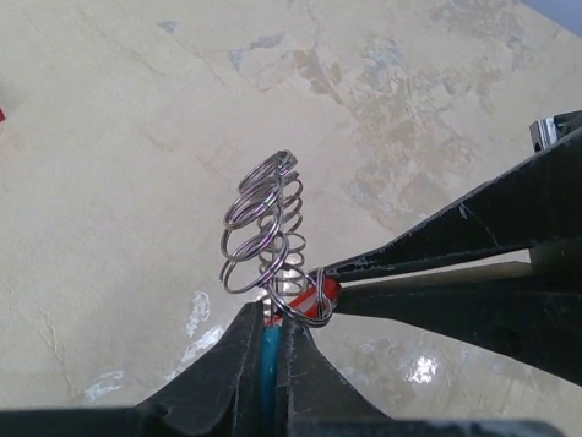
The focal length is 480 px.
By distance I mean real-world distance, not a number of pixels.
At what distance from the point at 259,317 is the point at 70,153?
0.30 m

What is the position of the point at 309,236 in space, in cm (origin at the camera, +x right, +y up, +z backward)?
(1.4, -1.5, -37.5)

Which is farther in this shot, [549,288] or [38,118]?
[38,118]

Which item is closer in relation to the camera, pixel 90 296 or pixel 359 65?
pixel 90 296

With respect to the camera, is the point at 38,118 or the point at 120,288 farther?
the point at 38,118

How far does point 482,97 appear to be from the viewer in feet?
1.61

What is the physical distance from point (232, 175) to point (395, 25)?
27.1cm

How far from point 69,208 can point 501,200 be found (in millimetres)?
319

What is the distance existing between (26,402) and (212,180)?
19.8 centimetres

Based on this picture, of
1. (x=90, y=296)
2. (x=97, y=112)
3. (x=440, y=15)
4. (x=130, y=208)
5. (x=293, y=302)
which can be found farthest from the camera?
(x=440, y=15)

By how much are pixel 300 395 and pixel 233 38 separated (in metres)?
0.44

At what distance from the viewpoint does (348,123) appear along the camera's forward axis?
1.443ft

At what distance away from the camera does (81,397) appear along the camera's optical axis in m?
0.29

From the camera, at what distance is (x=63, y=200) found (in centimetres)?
35.3

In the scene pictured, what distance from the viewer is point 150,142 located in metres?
0.39

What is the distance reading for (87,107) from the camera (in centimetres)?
39.6

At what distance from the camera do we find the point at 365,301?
0.508 ft

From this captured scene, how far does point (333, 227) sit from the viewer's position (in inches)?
15.11

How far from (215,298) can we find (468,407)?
0.20 metres

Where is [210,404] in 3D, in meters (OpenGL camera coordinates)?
(-0.013, -0.030, -0.076)

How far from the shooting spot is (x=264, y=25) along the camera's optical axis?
1.576 feet

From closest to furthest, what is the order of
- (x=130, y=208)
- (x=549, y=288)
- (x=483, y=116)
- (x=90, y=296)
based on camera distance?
(x=549, y=288), (x=90, y=296), (x=130, y=208), (x=483, y=116)

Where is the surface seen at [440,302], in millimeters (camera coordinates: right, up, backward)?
(42, -24, -131)
